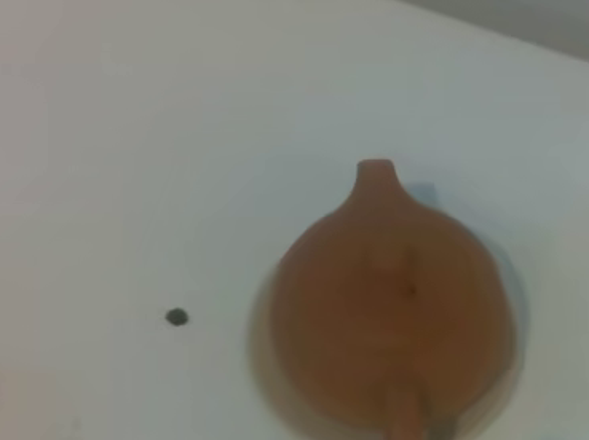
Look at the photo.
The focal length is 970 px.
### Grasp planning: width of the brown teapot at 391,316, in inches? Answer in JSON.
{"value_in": 3.9}

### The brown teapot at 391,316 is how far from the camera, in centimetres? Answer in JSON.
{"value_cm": 36.9}

